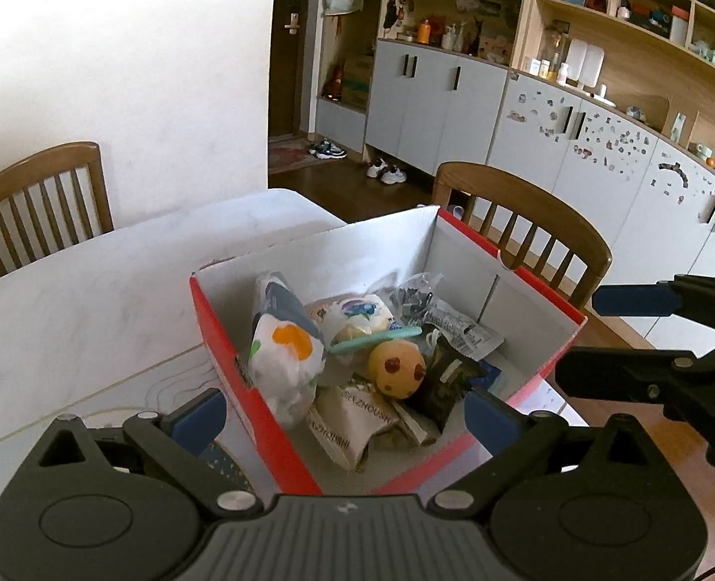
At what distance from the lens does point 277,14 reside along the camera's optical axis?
2.23 metres

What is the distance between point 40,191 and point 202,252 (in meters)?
0.82

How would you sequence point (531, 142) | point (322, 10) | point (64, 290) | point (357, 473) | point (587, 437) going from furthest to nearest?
point (322, 10) → point (531, 142) → point (64, 290) → point (357, 473) → point (587, 437)

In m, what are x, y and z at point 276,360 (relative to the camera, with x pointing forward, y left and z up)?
(0.229, 0.052, -0.045)

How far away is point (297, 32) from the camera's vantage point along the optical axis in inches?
95.92

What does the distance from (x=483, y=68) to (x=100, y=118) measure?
1.78m

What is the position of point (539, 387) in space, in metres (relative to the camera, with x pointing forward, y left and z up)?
(0.358, -0.198, -0.103)

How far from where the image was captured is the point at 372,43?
7.345 feet

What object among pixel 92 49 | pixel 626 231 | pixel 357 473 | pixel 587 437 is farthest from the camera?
pixel 626 231

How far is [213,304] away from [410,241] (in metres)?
0.22

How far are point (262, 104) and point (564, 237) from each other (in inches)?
41.53

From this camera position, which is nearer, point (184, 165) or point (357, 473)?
point (357, 473)

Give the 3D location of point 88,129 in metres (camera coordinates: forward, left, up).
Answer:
(0.806, 0.790, 0.491)

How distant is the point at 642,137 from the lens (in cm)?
114.6

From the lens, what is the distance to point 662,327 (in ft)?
4.36

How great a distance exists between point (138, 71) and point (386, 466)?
1166mm

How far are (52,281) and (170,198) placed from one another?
84.2 centimetres

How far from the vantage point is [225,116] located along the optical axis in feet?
3.60

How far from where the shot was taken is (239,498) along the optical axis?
57 millimetres

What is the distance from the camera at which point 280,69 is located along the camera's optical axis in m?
2.56

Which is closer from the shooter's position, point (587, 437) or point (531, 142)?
point (587, 437)

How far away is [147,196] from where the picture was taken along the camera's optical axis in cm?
107.7
